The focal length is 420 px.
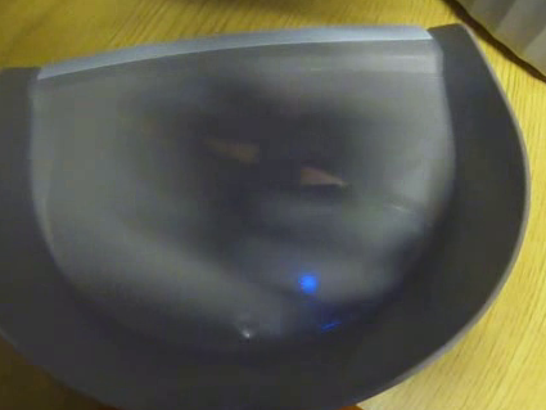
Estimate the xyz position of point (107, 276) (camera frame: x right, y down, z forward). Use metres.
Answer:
(-0.063, 0.032, 0.147)

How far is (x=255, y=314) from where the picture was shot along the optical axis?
0.143 meters

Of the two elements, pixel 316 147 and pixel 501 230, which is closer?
pixel 501 230

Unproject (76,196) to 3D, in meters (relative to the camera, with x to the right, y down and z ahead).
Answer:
(-0.080, -0.004, 0.155)

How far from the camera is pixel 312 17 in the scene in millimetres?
173

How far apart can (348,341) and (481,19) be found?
0.168 m

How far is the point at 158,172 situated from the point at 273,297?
2.72 inches

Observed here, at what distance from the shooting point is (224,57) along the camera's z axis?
159 mm

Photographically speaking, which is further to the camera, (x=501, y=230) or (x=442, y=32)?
(x=442, y=32)

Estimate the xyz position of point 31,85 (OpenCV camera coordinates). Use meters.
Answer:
(-0.112, -0.065, 0.162)

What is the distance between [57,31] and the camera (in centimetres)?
18.0

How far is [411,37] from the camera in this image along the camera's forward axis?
0.157 metres

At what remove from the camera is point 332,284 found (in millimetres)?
144

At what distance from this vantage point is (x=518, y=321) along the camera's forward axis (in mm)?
132

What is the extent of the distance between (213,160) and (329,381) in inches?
3.87

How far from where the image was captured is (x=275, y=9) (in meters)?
0.175

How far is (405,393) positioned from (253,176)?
0.353ft

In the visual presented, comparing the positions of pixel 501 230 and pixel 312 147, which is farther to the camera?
pixel 312 147

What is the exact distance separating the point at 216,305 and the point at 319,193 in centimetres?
5.9

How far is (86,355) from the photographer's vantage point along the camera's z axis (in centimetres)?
11.7

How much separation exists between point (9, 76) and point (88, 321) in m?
0.129
